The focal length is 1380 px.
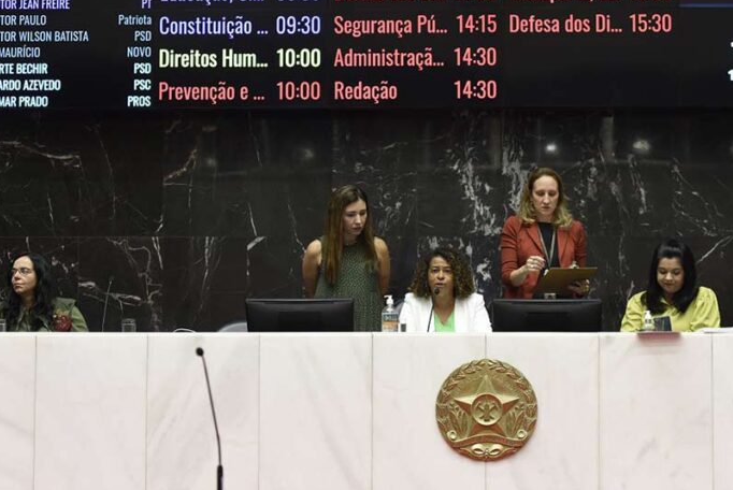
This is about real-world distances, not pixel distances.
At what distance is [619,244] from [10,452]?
397 centimetres

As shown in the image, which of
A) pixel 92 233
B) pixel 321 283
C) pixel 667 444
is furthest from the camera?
pixel 92 233

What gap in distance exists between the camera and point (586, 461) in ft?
19.3

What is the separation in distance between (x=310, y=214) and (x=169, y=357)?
2.60m

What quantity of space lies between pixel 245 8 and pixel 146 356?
2868 millimetres

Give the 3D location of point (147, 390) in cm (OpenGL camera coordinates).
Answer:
(-95, -63, -607)

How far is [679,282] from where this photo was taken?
668 cm

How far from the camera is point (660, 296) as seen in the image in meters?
6.73

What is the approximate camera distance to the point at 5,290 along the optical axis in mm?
8456

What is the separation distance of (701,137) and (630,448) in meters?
3.06

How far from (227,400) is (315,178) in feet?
8.98

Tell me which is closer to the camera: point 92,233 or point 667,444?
point 667,444

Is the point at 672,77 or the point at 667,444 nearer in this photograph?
the point at 667,444

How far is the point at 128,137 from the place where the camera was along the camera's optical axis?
8.61 metres

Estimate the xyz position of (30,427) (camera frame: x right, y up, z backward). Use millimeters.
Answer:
(-1462, -793, -6099)

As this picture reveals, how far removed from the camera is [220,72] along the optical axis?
822 centimetres

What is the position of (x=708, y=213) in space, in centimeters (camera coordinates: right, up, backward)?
(210, 19, -835)

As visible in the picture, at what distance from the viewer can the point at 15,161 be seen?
864 cm

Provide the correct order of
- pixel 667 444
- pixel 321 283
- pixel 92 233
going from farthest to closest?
1. pixel 92 233
2. pixel 321 283
3. pixel 667 444

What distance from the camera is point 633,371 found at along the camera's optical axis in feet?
19.4

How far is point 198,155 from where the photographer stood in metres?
8.57

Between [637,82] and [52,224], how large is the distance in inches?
145

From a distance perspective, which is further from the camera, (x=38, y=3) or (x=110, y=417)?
(x=38, y=3)
